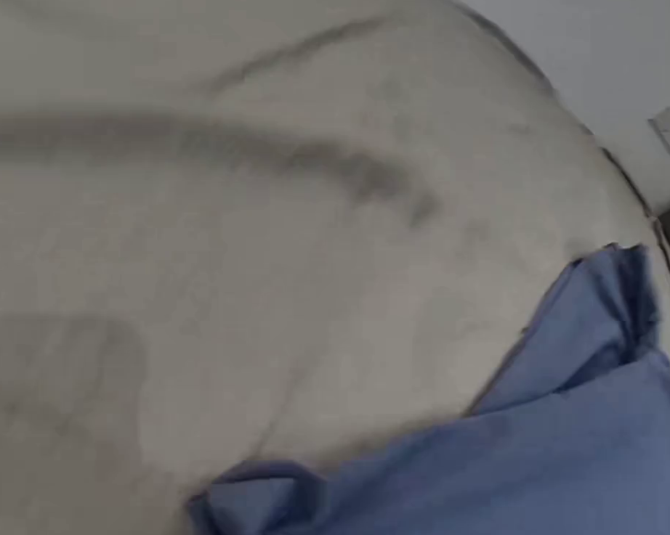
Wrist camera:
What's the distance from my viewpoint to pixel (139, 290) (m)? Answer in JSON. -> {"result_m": 0.105}
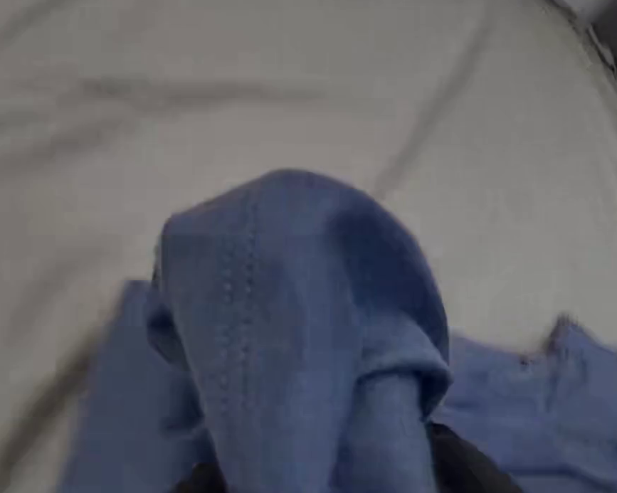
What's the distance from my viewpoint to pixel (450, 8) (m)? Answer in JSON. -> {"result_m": 0.534}
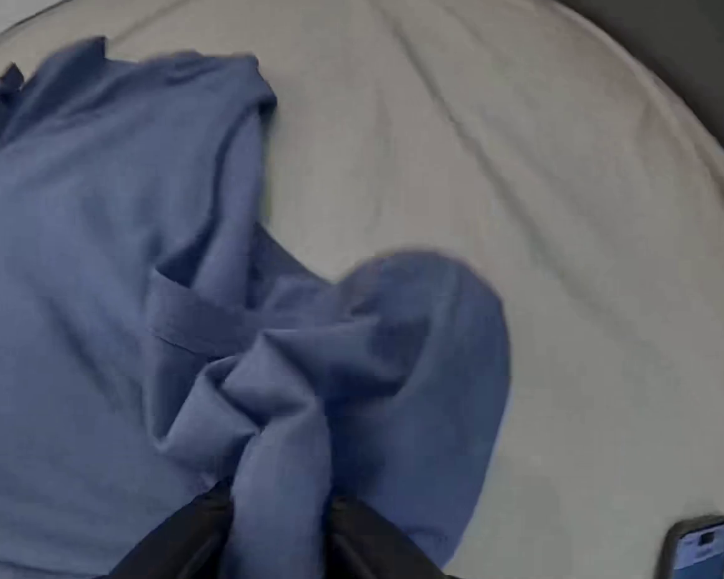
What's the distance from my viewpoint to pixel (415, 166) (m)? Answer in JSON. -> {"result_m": 0.169}
